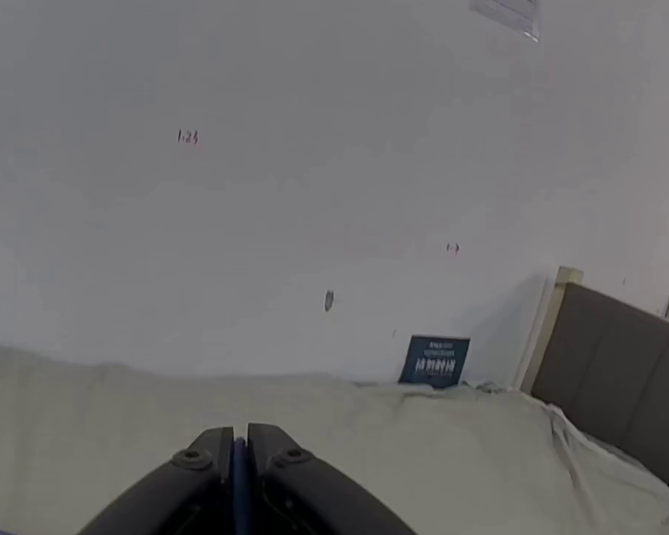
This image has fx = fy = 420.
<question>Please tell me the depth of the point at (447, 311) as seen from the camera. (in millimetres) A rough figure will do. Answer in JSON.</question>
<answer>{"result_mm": 978}</answer>
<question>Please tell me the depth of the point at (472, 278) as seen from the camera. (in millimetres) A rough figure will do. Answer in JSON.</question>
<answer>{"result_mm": 980}</answer>
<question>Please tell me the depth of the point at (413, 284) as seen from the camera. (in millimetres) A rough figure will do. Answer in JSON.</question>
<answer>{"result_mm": 930}</answer>
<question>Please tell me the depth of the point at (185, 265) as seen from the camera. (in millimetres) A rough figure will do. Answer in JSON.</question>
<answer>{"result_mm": 764}</answer>
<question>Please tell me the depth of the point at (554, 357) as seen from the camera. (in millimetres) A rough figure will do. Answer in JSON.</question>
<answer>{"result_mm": 943}</answer>
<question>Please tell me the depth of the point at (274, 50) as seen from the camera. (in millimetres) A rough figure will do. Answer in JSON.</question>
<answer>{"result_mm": 722}</answer>
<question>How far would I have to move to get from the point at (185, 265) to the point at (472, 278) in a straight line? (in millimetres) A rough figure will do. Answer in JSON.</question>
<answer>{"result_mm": 652}</answer>
